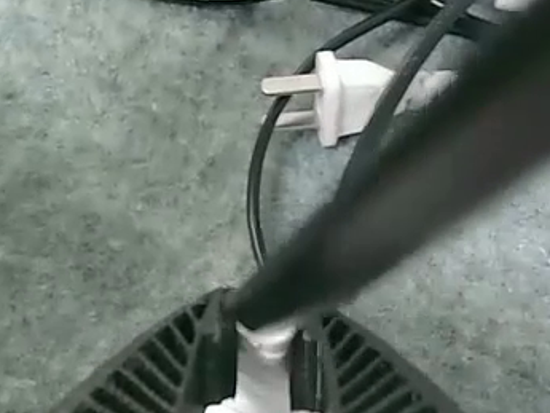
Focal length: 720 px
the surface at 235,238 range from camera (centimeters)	19.2
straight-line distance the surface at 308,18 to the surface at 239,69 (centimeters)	2.7
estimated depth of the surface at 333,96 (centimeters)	19.0
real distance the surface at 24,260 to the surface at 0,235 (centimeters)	1.0
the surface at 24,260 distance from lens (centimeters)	19.4
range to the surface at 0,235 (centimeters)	19.7
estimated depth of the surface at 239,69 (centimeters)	21.1
